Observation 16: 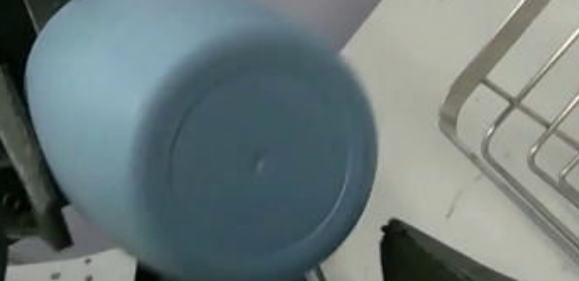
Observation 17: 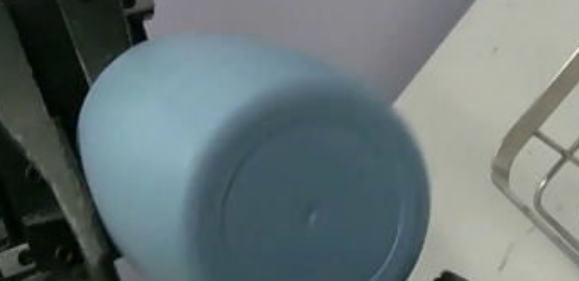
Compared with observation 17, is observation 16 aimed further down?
Yes
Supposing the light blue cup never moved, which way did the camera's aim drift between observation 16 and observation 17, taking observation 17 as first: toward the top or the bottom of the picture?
The bottom
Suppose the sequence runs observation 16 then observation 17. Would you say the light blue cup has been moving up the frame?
No
